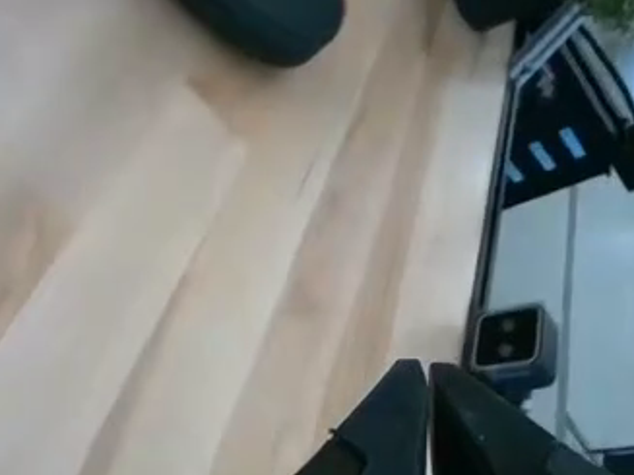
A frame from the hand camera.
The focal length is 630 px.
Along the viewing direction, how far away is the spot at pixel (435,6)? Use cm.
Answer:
50.5cm.
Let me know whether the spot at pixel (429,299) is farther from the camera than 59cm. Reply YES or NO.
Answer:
NO.
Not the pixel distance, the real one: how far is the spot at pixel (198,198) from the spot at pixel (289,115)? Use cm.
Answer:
8.4cm.
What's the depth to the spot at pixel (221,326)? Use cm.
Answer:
26.5cm.
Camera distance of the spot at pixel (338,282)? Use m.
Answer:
0.325m.
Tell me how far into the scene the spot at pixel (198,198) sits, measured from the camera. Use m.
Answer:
0.275m.
